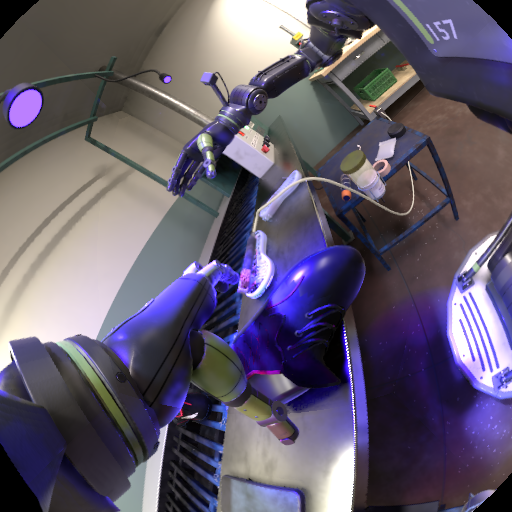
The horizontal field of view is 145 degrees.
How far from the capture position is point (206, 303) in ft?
0.380

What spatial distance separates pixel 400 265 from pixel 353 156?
670 mm

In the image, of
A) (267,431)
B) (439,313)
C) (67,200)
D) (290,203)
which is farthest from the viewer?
(67,200)

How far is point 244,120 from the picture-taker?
1.126ft

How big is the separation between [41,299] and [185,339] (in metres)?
1.157

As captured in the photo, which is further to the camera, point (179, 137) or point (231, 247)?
point (179, 137)

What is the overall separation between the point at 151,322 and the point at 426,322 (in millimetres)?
975

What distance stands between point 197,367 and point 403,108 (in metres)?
2.419

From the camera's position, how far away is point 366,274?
103.2cm

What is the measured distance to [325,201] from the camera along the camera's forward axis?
5.740ft

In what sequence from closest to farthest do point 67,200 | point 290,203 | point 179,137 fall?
point 290,203
point 67,200
point 179,137

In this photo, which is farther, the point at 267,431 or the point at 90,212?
the point at 90,212

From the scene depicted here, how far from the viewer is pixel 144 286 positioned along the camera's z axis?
40.92 inches

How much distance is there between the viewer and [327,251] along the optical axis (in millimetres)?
172

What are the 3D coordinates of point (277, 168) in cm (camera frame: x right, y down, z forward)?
(8.3, -33.8, 72.8)

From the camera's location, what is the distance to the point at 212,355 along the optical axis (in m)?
0.087

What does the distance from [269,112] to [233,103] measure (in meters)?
2.037

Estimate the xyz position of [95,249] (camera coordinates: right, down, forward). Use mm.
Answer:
(-944, -38, 927)

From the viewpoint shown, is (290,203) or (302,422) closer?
(302,422)

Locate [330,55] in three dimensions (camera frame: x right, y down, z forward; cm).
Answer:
(18.7, -50.3, 30.2)

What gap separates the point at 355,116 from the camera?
1.711 metres

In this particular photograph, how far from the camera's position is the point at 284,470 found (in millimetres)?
131

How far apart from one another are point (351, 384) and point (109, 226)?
141.7 cm
